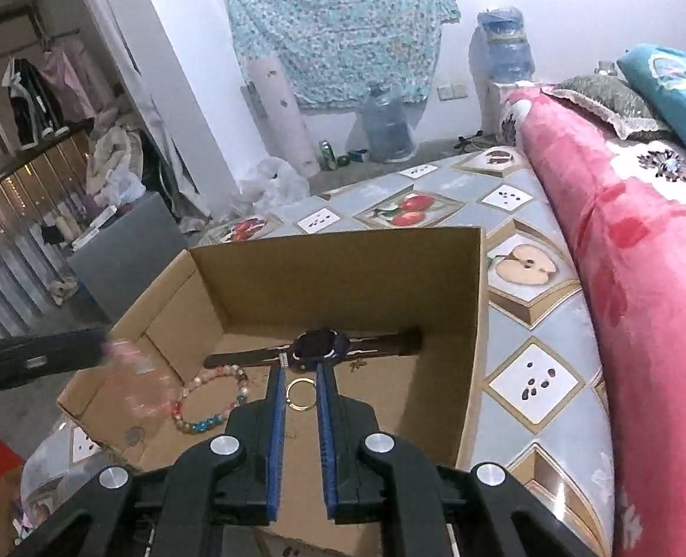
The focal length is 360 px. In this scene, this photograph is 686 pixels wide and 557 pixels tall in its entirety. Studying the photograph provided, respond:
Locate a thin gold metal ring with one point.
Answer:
[300, 405]

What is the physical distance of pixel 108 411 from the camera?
0.269 meters

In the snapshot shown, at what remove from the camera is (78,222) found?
1.504m

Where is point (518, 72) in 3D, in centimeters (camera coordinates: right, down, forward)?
(94.6, -106.0, 150.2)

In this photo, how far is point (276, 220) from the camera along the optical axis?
623mm

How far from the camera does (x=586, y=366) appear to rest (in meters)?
0.249

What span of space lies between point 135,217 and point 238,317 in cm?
134.1

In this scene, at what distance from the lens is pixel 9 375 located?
105 millimetres

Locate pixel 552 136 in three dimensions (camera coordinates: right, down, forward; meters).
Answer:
(0.366, -0.241, 0.513)

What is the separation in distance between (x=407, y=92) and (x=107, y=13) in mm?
1763

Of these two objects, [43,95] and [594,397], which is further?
[43,95]

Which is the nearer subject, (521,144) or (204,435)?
(204,435)

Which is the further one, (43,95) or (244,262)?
(43,95)

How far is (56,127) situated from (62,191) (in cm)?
65.6

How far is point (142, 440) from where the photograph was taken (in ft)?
0.981

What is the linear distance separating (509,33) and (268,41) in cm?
137.1

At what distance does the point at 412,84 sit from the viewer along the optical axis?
73.35 inches

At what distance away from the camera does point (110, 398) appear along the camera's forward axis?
0.273 m
